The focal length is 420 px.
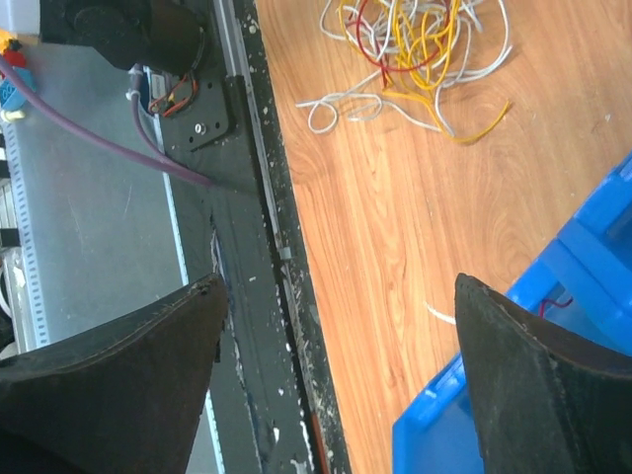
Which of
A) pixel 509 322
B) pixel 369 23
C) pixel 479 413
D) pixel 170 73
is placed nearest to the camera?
pixel 509 322

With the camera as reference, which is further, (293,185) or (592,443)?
(293,185)

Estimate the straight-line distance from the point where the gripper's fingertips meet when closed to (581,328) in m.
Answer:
0.170

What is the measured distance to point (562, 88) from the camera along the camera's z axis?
24.2 cm

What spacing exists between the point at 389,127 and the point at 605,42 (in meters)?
0.143

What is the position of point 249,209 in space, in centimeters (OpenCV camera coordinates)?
(-6.1, -2.5, 40.2)

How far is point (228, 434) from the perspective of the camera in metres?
0.433

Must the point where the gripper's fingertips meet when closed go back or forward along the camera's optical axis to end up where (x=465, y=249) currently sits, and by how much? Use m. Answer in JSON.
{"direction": "forward", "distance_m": 0.134}

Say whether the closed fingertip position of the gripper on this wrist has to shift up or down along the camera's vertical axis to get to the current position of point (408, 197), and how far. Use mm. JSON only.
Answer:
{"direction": "up", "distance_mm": 46}

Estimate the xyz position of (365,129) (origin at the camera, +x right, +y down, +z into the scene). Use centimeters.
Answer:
(3.9, -8.3, 32.5)

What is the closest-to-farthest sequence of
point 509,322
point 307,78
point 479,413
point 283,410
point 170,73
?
1. point 509,322
2. point 479,413
3. point 307,78
4. point 283,410
5. point 170,73

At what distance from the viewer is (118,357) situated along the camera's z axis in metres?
0.087

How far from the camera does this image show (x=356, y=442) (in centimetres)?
34.7

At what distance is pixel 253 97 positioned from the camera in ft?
1.327

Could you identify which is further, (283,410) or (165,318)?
(283,410)

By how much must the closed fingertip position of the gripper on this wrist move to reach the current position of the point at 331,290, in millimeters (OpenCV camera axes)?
(6, 27, 204)

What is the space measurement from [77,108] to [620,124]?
0.601 metres

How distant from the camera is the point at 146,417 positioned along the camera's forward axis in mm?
98

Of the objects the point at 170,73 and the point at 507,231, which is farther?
the point at 170,73

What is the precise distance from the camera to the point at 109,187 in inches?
21.15

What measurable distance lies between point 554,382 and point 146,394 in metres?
0.085

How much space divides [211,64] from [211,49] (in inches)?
0.56

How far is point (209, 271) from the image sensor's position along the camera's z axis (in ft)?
1.422

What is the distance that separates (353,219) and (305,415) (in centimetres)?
18.3

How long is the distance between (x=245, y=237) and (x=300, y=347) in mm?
114

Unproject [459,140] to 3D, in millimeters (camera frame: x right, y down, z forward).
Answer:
(98, -65, 280)

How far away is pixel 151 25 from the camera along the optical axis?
361mm
